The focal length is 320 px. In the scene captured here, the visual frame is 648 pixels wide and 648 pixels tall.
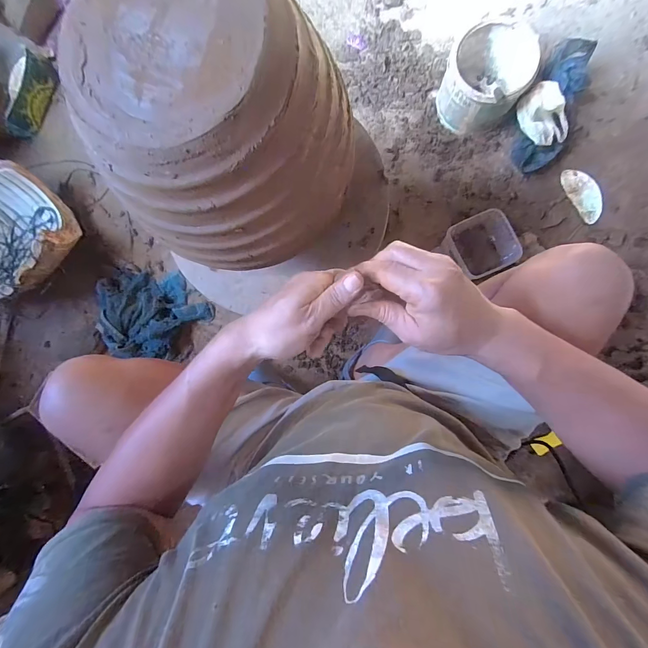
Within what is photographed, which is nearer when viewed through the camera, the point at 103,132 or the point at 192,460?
the point at 103,132

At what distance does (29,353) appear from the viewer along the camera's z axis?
864 mm

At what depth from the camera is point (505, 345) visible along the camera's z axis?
28.9 cm

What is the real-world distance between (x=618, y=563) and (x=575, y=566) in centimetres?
2.9

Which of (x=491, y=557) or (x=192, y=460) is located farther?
(x=192, y=460)

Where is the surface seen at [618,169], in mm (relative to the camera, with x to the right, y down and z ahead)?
(687, -361, 747)

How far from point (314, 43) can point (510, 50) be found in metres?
0.74

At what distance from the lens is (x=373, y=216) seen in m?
0.55

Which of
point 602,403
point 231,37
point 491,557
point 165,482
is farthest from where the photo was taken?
point 165,482

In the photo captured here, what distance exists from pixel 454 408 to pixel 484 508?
0.815 feet

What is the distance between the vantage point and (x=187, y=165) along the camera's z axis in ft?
0.83

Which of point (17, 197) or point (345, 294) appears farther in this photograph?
point (17, 197)

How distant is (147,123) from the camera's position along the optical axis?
0.24 m

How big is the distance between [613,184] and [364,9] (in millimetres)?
754

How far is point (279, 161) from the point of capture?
0.28m

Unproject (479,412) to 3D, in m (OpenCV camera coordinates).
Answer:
(0.217, 0.122, 0.444)

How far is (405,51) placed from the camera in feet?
2.64

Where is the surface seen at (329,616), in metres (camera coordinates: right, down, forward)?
(0.003, 0.148, 0.162)

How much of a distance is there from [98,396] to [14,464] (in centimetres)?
65.5

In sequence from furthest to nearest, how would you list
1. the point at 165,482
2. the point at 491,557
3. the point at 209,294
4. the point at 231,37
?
the point at 209,294 → the point at 165,482 → the point at 231,37 → the point at 491,557

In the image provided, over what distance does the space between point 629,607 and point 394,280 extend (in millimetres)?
234

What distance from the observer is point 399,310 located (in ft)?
0.97

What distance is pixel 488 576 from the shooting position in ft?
0.57
